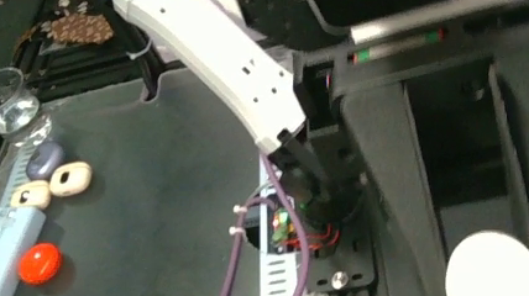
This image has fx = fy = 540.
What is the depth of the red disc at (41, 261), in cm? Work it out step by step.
Physical size ≈ 5.1 cm
Endpoints: (23, 280), (56, 247)
Apparent size = sqrt((56 - 23)^2 + (280 - 247)^2) = 47 px
Depth = focal length * physical size / apparent size = 540 * 5.1 / 47 = 58.6 cm
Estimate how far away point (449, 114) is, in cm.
17.4
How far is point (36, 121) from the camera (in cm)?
79.2
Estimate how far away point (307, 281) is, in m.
0.53
